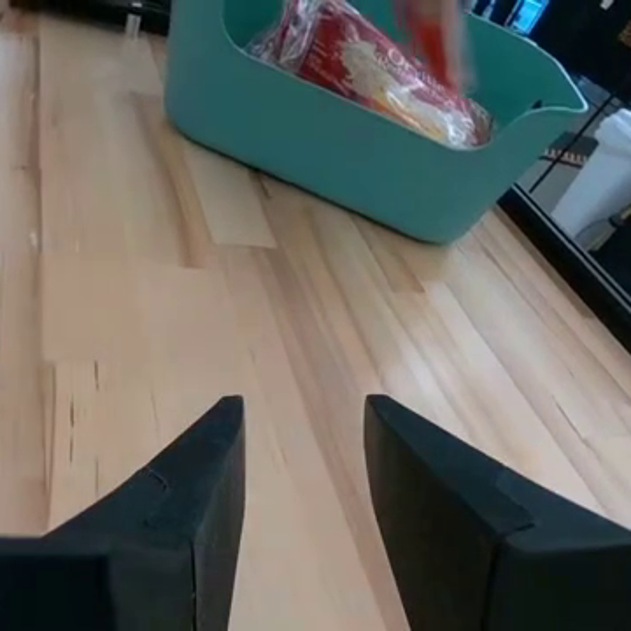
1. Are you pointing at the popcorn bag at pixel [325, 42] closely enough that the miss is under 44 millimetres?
no
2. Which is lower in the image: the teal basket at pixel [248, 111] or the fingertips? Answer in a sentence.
The fingertips are lower in the image.
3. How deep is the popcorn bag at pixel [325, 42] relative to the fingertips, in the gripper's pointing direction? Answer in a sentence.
In the pointing direction, the distance still to close between the jaws and the popcorn bag at pixel [325, 42] is 290 millimetres.
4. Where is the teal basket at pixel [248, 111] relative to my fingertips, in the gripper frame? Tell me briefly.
Go 17 millimetres left, 52 millimetres up and 287 millimetres forward.
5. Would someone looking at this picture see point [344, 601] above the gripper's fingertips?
No.
